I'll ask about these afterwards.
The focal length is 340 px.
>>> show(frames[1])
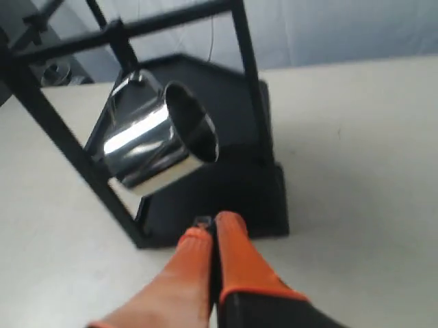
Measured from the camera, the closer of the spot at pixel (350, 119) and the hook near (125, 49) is the hook near (125, 49).
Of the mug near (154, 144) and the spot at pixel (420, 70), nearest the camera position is the mug near (154, 144).
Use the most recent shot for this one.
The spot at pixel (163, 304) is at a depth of 6.5 cm.
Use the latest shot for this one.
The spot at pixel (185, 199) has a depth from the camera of 55.0 cm.
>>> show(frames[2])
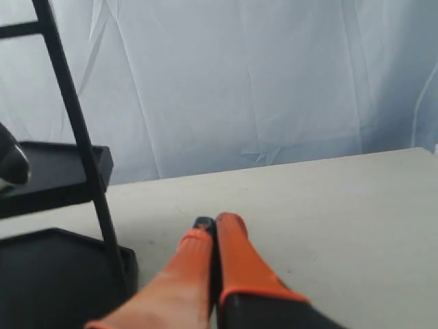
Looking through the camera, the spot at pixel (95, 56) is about 66.9 cm away.
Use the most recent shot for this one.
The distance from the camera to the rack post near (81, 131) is 28.9 cm.
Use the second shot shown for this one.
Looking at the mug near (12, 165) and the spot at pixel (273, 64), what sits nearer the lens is the mug near (12, 165).
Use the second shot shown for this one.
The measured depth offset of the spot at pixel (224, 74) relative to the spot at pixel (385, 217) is 18.3 cm.
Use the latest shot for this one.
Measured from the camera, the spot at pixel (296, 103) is 68.5 cm away.
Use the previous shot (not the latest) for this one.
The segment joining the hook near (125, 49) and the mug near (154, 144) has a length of 9.5 cm.
